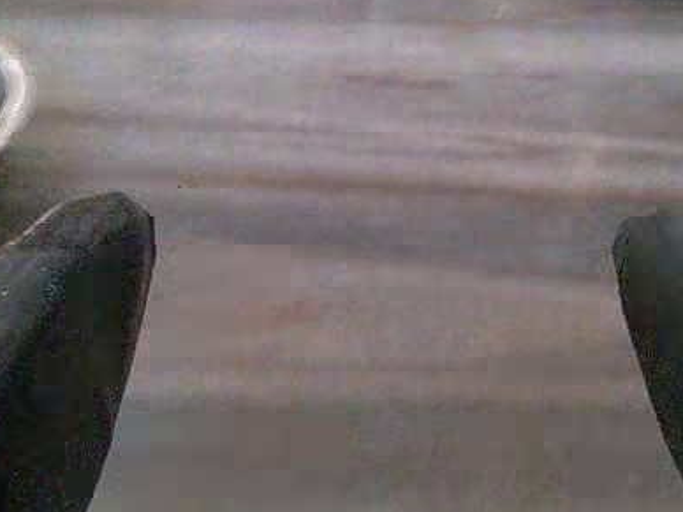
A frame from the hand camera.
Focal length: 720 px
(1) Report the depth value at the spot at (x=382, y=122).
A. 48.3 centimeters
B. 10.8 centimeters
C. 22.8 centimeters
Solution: C
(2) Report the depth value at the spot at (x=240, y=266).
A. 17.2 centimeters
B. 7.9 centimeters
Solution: A
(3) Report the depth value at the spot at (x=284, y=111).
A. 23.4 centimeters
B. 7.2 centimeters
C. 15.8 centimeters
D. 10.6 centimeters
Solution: A
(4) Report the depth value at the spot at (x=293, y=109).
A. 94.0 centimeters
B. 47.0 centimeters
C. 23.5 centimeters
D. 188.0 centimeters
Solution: C
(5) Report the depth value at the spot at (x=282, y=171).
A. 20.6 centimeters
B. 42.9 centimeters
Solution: A
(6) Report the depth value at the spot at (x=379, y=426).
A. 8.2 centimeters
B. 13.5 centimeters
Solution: B
